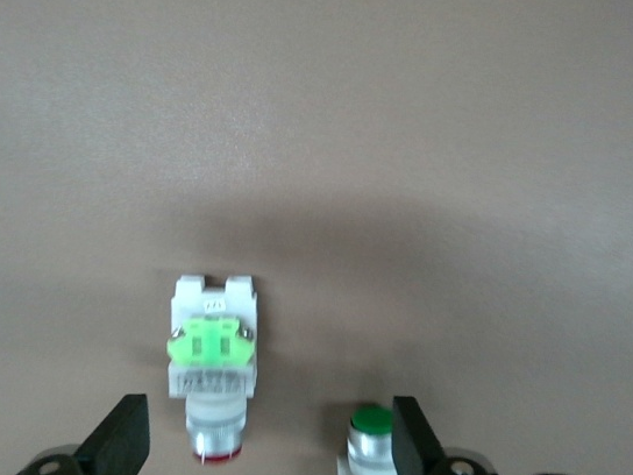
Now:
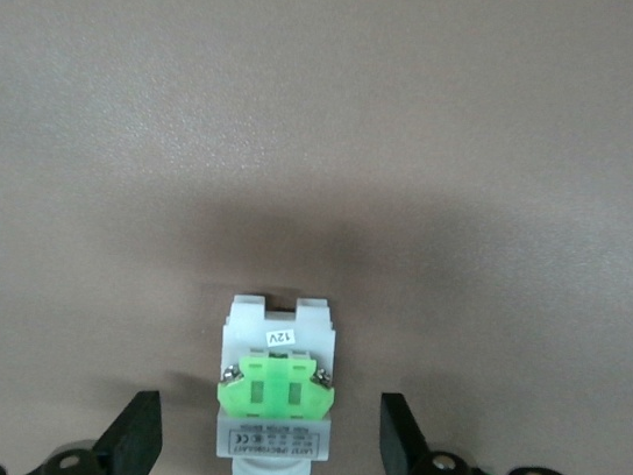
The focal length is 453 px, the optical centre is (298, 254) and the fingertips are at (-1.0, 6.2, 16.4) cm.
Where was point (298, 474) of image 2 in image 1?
[235, 409]
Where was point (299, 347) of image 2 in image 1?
[228, 312]
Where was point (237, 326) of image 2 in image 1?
[182, 298]
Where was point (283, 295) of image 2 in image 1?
[221, 274]
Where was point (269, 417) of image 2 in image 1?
[206, 364]
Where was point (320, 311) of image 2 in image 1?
[245, 285]
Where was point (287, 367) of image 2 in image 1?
[218, 326]
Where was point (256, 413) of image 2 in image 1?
[197, 362]
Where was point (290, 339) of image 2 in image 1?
[221, 306]
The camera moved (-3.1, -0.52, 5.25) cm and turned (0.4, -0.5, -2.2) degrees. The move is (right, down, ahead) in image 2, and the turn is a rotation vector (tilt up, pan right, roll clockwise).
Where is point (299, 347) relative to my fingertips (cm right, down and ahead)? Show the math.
Same point in image 1: (228, 312)
Lens distortion: small
Corrected for the turn = (228, 312) rotated by (-0.4, 0.5, 2.2) degrees = (230, 312)
Shift in x = 230 − 299 = -69 px
Pixels from centre = 230 − 298 = -68 px
Depth = (focal length × move right − pixels from centre × move ahead) ÷ shift = (453 × (-3.1) − (-68) × 5.25) ÷ (-69) = (-1404.3 − (-357)) ÷ (-69) = -1047.3 ÷ (-69) = 15.2 cm
Right of the camera = (x − centre x) × depth ÷ focal length = (299 − 298) × 15.2 ÷ 453 = 0.0 cm
Down from the camera = (y − centre y) × depth ÷ focal length = (347 − 254) × 15.2 ÷ 453 = 3.1 cm
Offset = (right, down, depth) − fingertips = (0.0, 3.1, 15.2) − (-1.0, 6.2, 16.4) = (1.0, -3.1, -1.2) cm
Would the fingertips close on that exact spot? no
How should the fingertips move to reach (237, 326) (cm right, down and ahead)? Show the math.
Same point in image 1: (182, 298)
Lens distortion: small
Corrected for the turn = (182, 298) rotated by (-0.4, 0.5, 2.2) degrees = (184, 297)
Shift in x = 184 − 237 = -53 px
Pixels from centre = 184 − 298 = -114 px
Depth = (focal length × move right − pixels from centre × move ahead) ÷ shift = (453 × (-3.1) − (-114) × 5.25) ÷ (-53) = (-1404.3 − (-598.5)) ÷ (-53) = -805.8 ÷ (-53) = 15.2 cm
Right of the camera = (x − centre x) × depth ÷ focal length = (237 − 298) × 15.2 ÷ 453 = -2.0 cm
Down from the camera = (y − centre y) × depth ÷ focal length = (326 − 254) × 15.2 ÷ 453 = 2.4 cm
Offset = (right, down, depth) − fingertips = (-2.0, 2.4, 15.2) − (-1.0, 6.2, 16.4) = (-1.0, -3.8, -1.2) cm
Would the fingertips close on that exact spot? no
